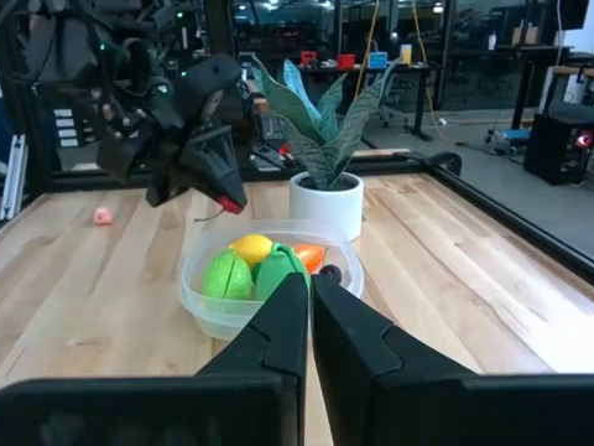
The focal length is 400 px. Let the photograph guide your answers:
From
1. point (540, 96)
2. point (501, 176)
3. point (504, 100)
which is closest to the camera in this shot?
point (501, 176)

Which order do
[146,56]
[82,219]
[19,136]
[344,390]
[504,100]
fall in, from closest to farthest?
[344,390]
[146,56]
[82,219]
[19,136]
[504,100]

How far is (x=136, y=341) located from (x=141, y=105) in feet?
0.69

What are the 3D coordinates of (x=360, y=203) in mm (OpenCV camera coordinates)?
(83, -25, 531)

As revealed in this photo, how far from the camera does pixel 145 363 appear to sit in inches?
13.10

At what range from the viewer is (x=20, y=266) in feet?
1.54

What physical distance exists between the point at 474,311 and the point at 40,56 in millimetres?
457

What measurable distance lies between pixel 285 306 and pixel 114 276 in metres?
0.43

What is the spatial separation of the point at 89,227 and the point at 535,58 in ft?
13.96

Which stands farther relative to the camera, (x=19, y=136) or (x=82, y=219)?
(x=19, y=136)

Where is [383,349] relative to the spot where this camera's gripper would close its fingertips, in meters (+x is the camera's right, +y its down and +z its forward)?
(0.009, 0.003, -0.043)

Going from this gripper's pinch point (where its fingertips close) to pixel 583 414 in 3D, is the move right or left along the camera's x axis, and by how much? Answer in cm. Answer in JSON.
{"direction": "right", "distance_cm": 2.1}

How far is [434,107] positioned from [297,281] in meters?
5.15

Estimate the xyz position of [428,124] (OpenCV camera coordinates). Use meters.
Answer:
(1.649, -1.236, 5.122)

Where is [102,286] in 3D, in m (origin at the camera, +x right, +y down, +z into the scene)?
(-0.215, 0.070, 0.433)

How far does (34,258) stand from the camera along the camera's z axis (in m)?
0.49

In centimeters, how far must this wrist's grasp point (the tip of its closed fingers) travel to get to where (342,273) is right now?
33.4

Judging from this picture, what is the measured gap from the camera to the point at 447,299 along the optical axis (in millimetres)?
420

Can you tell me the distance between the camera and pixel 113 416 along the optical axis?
35 mm

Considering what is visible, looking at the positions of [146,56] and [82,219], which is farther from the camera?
[82,219]

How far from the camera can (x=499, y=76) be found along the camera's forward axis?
4.71 metres

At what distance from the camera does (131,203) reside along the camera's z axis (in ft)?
2.13

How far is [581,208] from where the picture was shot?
2830mm

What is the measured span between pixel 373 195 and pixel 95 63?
0.47 m

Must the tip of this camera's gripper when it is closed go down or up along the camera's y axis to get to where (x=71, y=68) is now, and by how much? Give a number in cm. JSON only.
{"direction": "up", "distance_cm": 14.6}

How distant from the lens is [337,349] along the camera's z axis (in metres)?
0.08

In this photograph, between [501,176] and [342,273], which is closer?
[342,273]
